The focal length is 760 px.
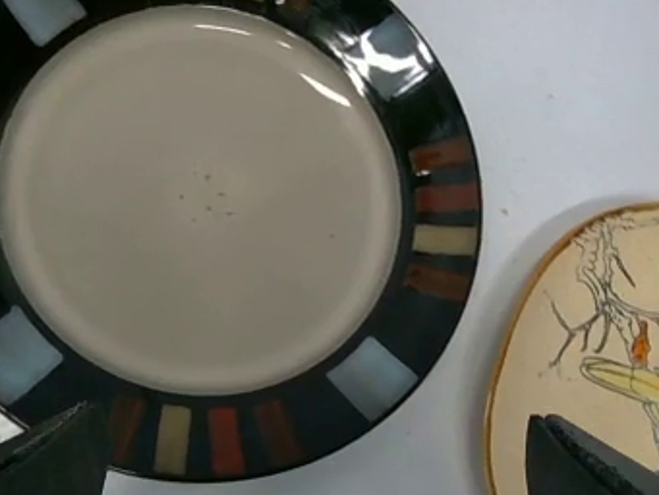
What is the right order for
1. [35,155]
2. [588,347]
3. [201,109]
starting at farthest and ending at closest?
[588,347] > [201,109] > [35,155]

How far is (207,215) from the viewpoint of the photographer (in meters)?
0.31

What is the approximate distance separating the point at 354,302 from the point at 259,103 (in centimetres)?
9.1

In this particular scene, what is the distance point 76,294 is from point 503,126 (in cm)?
20.5

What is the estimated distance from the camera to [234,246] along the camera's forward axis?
30.7cm

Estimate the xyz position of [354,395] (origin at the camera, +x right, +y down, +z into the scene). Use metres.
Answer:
(0.010, 0.058, 0.292)

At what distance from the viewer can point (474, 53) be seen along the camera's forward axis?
0.36 meters

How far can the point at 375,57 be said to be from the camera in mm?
329

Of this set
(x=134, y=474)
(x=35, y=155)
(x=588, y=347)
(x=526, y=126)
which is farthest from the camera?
(x=526, y=126)

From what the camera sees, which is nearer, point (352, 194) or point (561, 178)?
point (352, 194)

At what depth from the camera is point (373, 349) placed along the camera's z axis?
0.30 metres

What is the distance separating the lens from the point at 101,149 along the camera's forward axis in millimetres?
303

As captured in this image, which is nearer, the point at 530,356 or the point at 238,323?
the point at 238,323

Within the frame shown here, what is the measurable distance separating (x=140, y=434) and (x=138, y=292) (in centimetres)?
5.5

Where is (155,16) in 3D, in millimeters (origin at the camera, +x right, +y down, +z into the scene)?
(-70, -92, 317)

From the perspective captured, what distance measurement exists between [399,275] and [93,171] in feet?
0.42

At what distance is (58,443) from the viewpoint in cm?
12.5

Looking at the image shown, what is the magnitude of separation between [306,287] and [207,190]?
5.5 centimetres

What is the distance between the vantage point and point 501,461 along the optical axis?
31.6 centimetres

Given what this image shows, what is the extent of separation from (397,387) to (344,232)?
6.9cm

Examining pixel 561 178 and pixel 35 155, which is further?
pixel 561 178

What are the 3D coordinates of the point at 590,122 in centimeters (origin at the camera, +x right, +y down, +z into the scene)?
(12.6, -6.0, 37.1)

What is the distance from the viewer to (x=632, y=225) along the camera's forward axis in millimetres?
347
